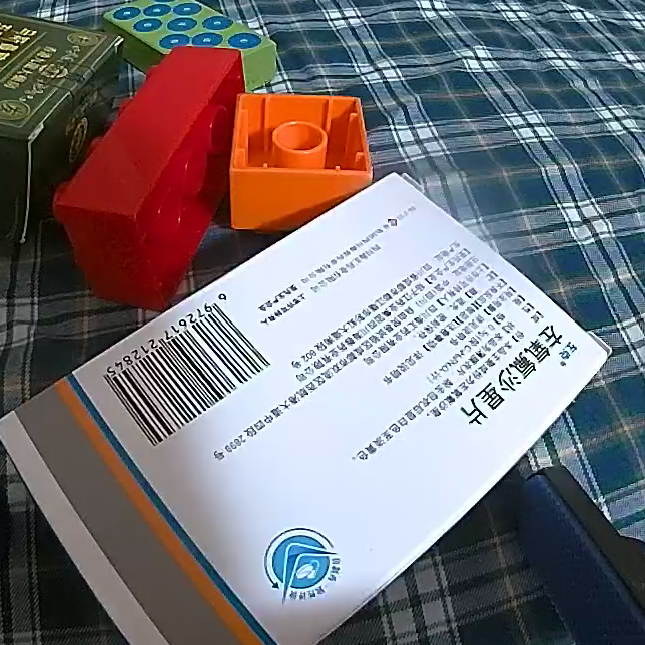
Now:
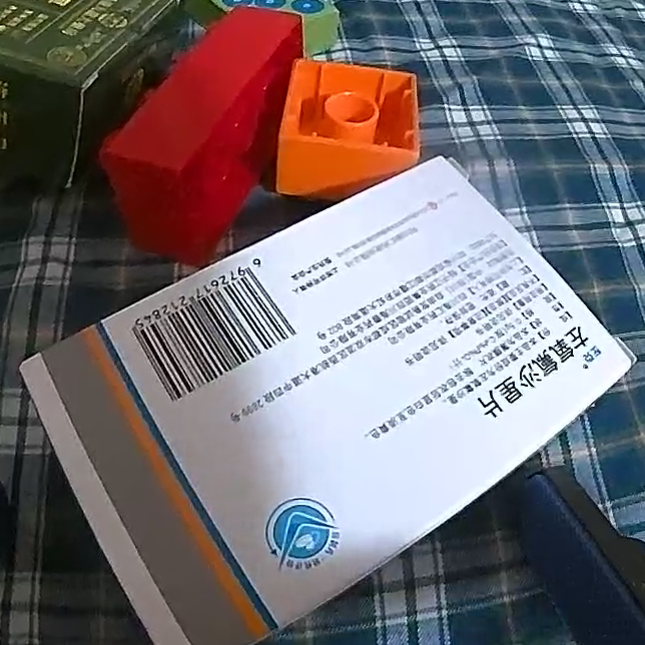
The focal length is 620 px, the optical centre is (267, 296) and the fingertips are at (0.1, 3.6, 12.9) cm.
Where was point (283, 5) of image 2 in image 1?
[221, 42]
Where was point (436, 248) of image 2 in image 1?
[400, 264]
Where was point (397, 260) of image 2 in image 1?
[362, 280]
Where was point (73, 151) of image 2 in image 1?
[25, 205]
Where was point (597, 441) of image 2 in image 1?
[582, 437]
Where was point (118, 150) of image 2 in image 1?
[70, 201]
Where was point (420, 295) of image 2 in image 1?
[390, 313]
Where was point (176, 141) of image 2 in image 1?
[128, 187]
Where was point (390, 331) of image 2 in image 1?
[364, 351]
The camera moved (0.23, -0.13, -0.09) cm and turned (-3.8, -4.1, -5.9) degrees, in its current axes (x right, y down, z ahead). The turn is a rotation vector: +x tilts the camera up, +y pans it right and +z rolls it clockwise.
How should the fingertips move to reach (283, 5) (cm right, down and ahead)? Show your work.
In image 1: (221, 42)
Lens distortion: too large to triangulate
Estimated depth ≈ 17.9 cm
Right of the camera ≈ 0.5 cm
Down from the camera ≈ -9.1 cm
Offset = (right, down, depth) - fingertips = (0.5, -9.1, 17.9) - (0.1, 3.6, 12.9) = (0.4, -12.7, 5.0) cm
Between the fingers? no
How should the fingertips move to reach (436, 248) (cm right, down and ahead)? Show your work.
In image 1: (400, 264)
Lens distortion: too large to triangulate
Estimated depth ≈ 11.9 cm
Right of the camera = (x - centre x) * depth / focal length = (436 - 267) * 11.9 / 620 = 3.2 cm
Down from the camera = (y - centre y) * depth / focal length = (248 - 296) * 11.9 / 620 = -0.9 cm
Offset = (right, down, depth) - fingertips = (3.2, -0.9, 11.9) - (0.1, 3.6, 12.9) = (3.1, -4.5, -1.0) cm
Between the fingers? no
